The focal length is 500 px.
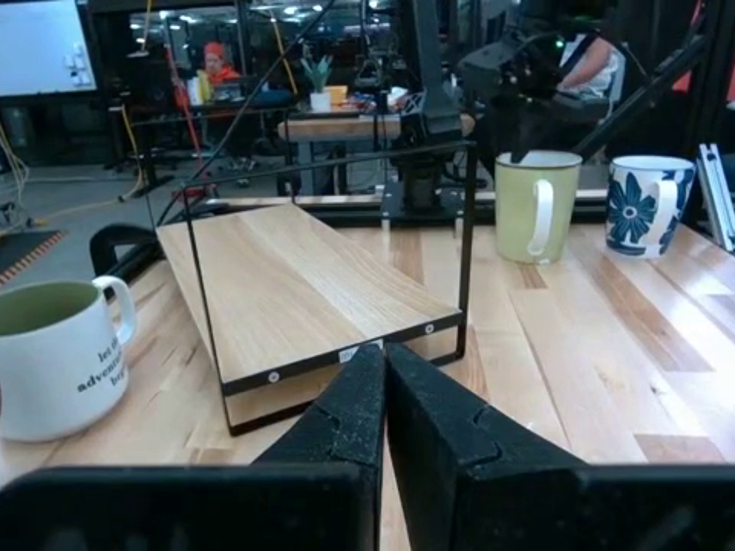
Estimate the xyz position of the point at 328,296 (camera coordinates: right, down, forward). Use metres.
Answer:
(-0.036, 0.019, 0.443)

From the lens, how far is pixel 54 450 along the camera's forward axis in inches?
12.96

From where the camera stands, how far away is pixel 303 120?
1987mm

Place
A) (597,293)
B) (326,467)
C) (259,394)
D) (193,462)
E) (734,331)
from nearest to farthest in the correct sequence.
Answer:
1. (326,467)
2. (193,462)
3. (259,394)
4. (734,331)
5. (597,293)

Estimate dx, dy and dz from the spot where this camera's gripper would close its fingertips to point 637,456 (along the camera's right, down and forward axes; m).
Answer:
(0.164, 0.092, 0.205)

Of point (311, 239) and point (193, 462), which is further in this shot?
point (311, 239)

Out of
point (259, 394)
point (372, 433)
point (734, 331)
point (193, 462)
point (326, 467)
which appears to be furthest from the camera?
point (734, 331)

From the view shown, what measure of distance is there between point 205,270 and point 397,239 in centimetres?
28.8

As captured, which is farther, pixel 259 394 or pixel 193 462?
pixel 259 394

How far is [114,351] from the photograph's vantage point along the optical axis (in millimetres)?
358

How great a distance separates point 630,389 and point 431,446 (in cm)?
36.2

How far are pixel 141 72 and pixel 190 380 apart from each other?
4.60 m

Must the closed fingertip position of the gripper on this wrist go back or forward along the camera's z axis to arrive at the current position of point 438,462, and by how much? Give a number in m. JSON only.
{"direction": "back", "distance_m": 0.043}

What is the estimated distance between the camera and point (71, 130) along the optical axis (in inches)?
194.80

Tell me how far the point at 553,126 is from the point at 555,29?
0.325 feet

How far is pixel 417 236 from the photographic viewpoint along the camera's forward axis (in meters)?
0.71

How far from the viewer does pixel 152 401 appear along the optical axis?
0.38 meters

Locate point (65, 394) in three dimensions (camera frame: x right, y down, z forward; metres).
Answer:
(-0.208, 0.082, 0.325)

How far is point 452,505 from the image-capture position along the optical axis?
0.06 metres

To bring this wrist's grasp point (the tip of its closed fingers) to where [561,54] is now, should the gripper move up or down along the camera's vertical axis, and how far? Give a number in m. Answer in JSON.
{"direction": "up", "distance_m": 0.245}

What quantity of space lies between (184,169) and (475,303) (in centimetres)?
490.0

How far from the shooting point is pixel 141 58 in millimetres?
4148

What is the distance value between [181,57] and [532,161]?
425.2 cm

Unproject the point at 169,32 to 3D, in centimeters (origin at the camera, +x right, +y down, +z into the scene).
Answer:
(-163.2, -199.2, 397.2)

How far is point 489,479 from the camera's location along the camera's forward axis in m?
0.05

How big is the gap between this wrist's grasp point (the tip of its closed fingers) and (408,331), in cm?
28.0

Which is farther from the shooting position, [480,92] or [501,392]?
[480,92]
